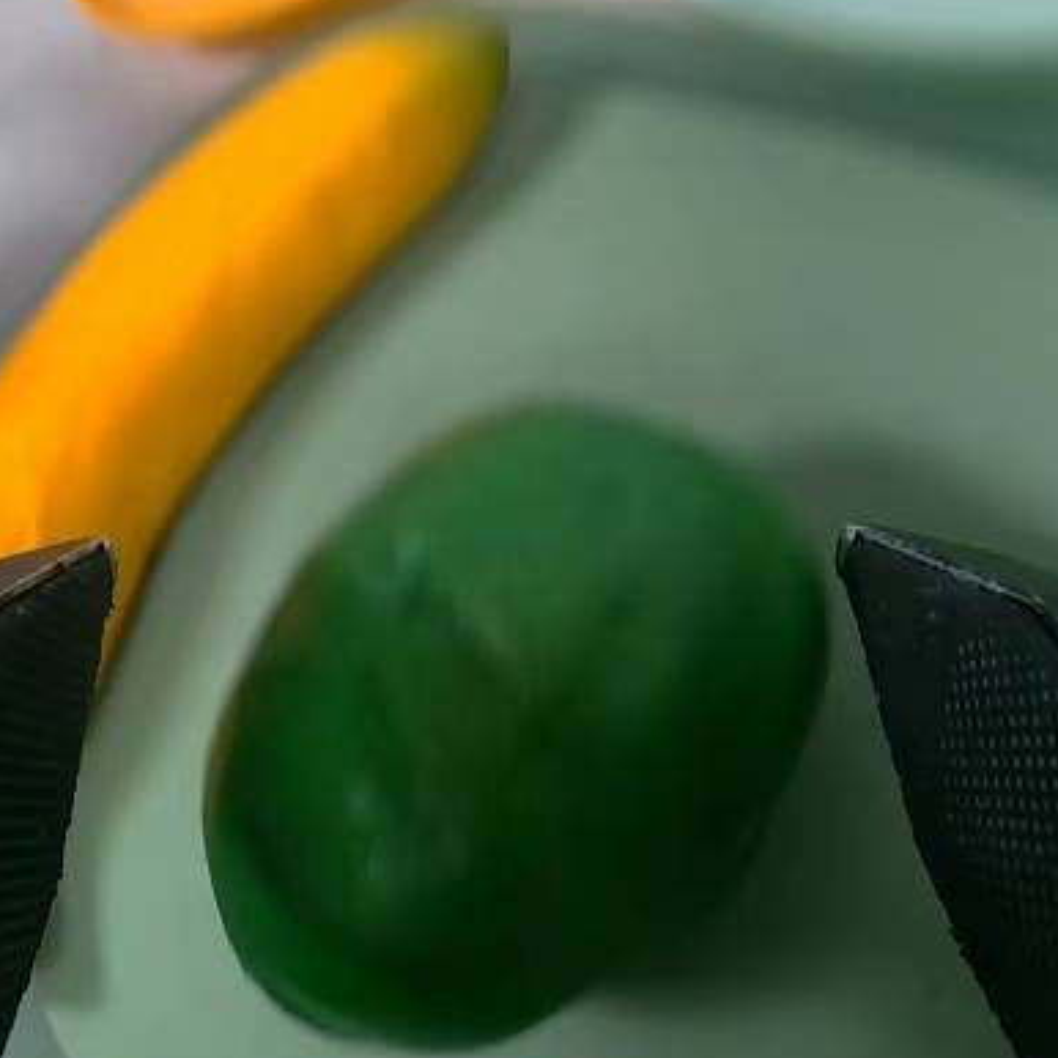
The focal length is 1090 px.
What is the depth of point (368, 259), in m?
0.185
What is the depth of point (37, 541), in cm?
16.8
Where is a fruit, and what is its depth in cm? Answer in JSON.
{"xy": [519, 711], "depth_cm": 8.7}
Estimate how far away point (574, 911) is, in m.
0.091
